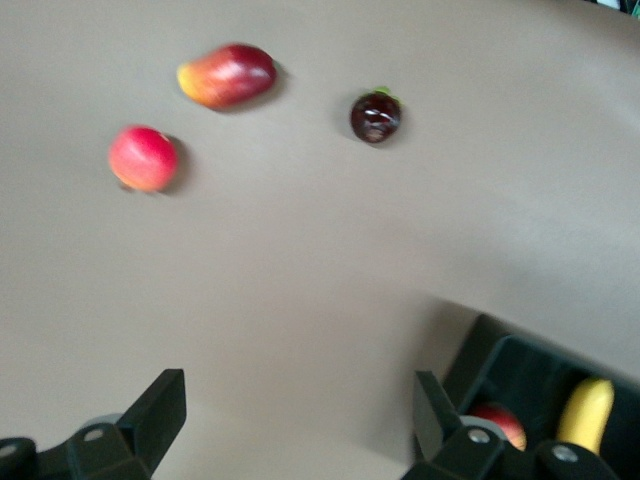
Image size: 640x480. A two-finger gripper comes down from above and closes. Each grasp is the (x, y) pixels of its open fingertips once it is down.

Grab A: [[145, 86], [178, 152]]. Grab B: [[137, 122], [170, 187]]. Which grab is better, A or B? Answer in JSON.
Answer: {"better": "B", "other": "slips"}

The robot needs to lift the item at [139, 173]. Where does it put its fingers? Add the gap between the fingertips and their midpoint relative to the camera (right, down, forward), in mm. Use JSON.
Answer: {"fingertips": [[146, 195], [147, 123]], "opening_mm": 90, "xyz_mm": [-223, -107, 487]}

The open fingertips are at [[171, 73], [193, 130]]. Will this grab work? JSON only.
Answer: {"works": false, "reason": "slips"}

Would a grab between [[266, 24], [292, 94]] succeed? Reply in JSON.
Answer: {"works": false, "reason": "slips"}

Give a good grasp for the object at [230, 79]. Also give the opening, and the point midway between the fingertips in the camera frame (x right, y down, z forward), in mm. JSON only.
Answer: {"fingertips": [[217, 46], [242, 113]], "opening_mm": 85, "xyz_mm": [-115, -202, 475]}

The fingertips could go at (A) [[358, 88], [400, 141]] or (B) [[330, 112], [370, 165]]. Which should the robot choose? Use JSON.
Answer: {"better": "A", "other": "slips"}

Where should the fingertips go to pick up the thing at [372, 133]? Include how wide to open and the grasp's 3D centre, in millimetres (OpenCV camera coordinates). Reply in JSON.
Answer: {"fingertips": [[342, 113], [406, 126]], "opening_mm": 81, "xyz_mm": [63, -153, 477]}

